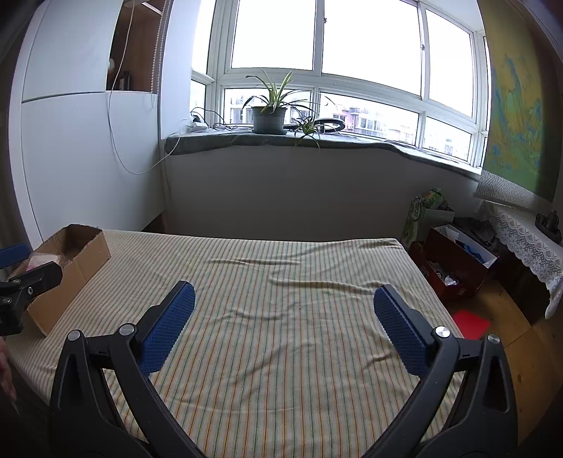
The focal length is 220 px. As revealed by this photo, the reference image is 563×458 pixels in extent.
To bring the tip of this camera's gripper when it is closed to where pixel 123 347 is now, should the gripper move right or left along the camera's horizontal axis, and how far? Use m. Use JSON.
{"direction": "left", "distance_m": 0.057}

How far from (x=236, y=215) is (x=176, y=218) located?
296mm

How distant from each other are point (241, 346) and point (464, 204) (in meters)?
1.177

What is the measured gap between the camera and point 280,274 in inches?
14.56

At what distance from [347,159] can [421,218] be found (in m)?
0.401

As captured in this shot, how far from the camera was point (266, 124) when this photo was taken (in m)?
0.804

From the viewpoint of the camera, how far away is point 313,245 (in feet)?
1.497

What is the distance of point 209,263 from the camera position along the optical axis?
1.254ft

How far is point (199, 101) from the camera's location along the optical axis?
4.008ft

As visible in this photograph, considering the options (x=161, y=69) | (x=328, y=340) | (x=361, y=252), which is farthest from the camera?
(x=161, y=69)

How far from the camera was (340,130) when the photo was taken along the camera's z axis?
1327mm

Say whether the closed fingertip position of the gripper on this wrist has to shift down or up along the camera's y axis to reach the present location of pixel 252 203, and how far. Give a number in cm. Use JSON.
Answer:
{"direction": "up", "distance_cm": 11.4}

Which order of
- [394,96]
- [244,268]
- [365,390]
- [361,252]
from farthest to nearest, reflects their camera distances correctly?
[394,96] > [361,252] > [244,268] > [365,390]

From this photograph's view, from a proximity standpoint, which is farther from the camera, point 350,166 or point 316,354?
point 350,166

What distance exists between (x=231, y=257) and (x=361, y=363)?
293 mm

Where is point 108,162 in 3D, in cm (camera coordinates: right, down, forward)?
(-53.2, -18.3, 48.6)

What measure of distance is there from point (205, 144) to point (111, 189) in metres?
0.393

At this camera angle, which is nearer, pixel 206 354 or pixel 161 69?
pixel 206 354

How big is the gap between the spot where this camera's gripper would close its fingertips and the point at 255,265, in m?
0.269

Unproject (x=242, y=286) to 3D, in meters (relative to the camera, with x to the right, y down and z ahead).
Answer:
(-0.064, 0.104, 0.339)

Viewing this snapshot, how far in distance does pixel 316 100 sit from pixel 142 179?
1.233 metres

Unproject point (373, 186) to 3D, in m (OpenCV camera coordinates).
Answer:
(0.371, -0.148, 0.817)

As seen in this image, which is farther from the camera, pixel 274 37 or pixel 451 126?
pixel 451 126

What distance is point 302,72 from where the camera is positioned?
1.252 meters

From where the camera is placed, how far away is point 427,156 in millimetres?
817

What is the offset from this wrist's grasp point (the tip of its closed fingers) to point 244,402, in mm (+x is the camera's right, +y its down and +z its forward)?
(-41, 153, 39)

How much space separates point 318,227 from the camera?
0.892m
